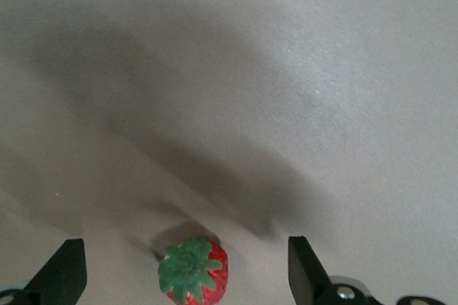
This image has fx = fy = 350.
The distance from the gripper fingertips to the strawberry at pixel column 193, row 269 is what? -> Roughly 0.6 inches.
